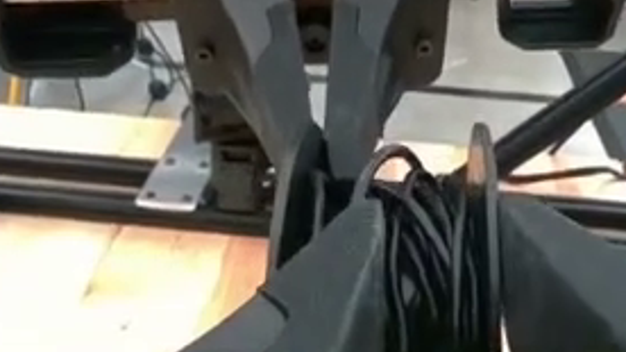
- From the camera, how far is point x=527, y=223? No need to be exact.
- 9 cm
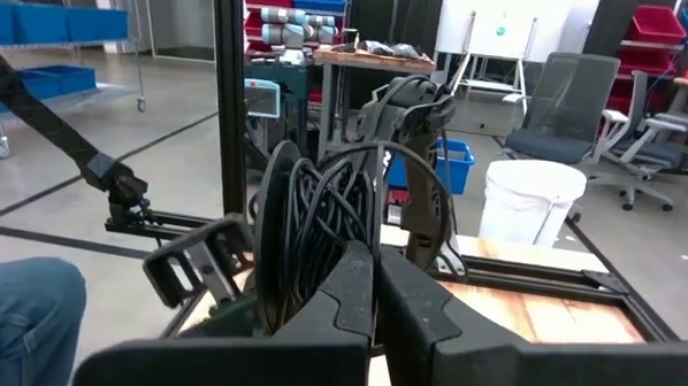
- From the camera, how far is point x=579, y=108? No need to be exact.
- 266 cm
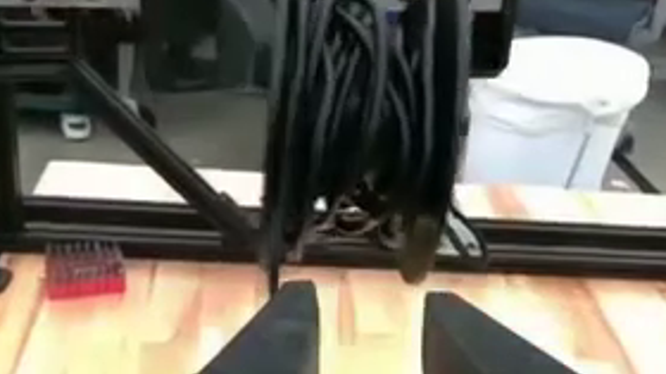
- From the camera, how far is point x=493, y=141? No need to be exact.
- 190 cm
